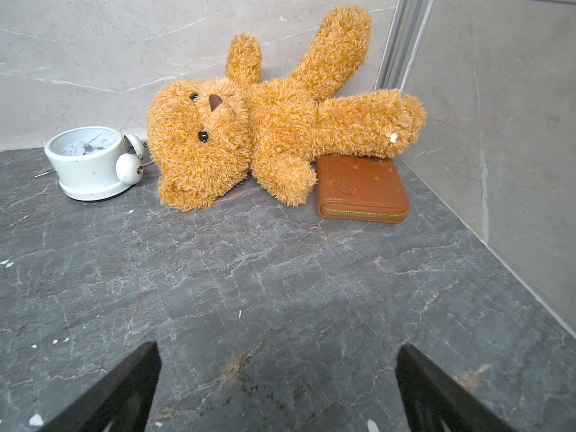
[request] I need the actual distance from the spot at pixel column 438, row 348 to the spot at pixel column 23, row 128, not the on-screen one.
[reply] About 56.8 centimeters.
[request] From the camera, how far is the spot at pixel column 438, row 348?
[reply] About 19.1 centimeters.
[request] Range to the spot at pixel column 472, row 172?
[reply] About 35.4 centimeters.
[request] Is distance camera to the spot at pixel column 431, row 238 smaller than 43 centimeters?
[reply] Yes.
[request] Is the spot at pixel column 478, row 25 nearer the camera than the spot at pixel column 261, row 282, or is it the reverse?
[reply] The spot at pixel column 261, row 282.
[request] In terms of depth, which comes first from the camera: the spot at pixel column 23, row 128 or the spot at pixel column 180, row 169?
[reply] The spot at pixel column 180, row 169.
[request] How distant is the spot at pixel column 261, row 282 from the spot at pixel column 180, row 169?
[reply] About 13.9 centimeters.
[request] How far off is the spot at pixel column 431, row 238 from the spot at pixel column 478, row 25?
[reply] About 27.5 centimeters.
